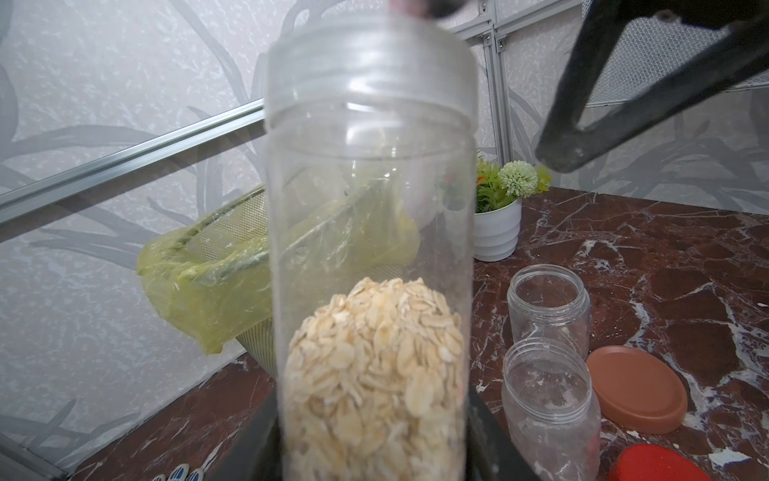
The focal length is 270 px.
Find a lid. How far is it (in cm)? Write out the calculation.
Pixel: (639, 389)
Edges: (623, 425), (647, 353)
Apparent size = sqrt((647 - 623)^2 + (425 - 353)^2) = 76 px
Real size: about 8.2 cm
Distance = focal length * real size / apparent size = 270 * 8.2 / 76 = 29.1 cm
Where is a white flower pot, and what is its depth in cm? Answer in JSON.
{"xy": [498, 224], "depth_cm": 48.0}
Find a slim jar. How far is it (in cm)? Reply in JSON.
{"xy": [543, 321], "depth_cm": 29.4}
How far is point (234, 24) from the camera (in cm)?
45.6
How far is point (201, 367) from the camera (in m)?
0.563
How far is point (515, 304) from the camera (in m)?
0.319
